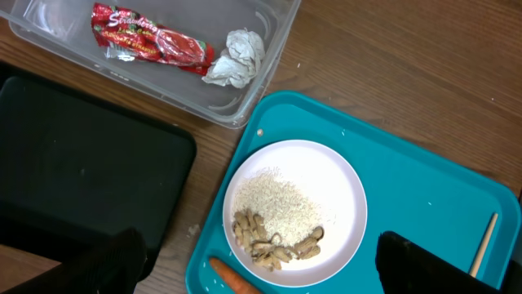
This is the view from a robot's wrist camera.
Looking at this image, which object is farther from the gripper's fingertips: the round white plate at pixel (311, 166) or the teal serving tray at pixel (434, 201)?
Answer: teal serving tray
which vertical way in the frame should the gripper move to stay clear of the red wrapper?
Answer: down
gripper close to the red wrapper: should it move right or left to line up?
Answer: left
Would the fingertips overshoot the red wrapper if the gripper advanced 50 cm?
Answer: yes
